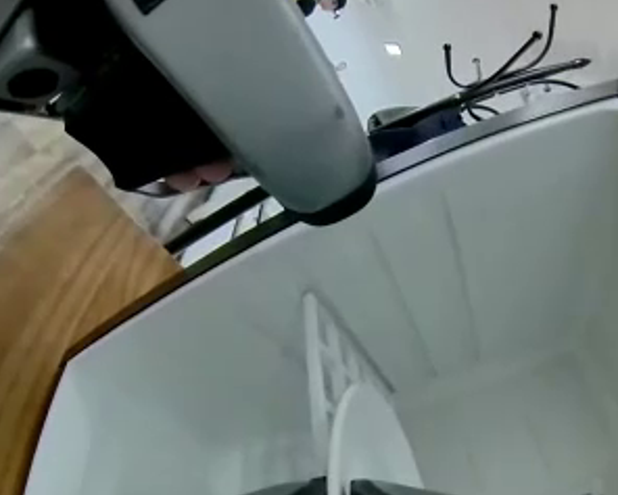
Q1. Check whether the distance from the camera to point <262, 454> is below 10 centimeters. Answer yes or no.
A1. No.

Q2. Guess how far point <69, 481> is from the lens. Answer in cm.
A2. 17.0 centimeters.

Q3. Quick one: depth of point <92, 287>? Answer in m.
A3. 0.343 meters.

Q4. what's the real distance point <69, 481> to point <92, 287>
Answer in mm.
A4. 226 millimeters.

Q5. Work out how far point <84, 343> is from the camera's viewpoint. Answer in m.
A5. 0.231 meters.

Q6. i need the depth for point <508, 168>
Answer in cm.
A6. 14.4 centimeters.

